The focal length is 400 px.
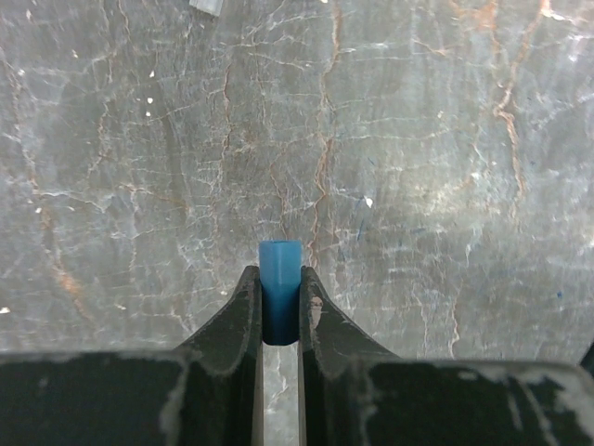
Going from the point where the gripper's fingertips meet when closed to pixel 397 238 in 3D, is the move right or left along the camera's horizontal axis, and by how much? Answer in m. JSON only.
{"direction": "right", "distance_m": 0.063}

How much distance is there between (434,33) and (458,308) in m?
0.156

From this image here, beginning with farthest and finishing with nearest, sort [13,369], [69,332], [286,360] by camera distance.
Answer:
[69,332] → [286,360] → [13,369]

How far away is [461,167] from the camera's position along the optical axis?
8.56 inches

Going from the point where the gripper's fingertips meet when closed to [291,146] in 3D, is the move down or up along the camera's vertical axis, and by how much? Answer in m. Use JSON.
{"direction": "up", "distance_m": 0.061}

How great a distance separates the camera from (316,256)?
241 millimetres

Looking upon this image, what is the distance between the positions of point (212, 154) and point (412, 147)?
109mm

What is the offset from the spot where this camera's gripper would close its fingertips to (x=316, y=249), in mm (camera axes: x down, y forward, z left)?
(-3, 90, -17)

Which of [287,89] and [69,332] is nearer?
[287,89]

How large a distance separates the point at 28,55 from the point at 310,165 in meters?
0.162

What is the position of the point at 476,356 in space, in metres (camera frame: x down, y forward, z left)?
(0.086, 0.259, -0.115)

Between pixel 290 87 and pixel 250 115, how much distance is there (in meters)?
0.026

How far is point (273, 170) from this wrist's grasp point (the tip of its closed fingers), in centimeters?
8.9

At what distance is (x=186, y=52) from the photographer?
205 millimetres

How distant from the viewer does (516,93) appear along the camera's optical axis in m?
0.203

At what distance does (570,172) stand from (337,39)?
142mm

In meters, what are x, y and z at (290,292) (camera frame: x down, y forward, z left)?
(0.021, 0.121, 0.002)

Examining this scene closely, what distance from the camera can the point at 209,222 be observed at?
23.7 centimetres

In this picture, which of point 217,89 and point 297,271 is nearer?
point 297,271

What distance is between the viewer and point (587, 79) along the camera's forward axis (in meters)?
0.199

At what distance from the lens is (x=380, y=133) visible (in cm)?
21.3

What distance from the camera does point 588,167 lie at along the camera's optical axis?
0.213 m

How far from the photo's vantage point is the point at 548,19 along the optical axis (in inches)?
7.50

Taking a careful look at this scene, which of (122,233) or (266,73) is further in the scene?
(122,233)

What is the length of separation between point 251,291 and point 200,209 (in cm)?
13.1

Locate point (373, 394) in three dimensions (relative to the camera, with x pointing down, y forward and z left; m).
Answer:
(0.014, 0.033, -0.006)

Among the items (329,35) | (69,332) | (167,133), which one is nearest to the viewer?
(329,35)
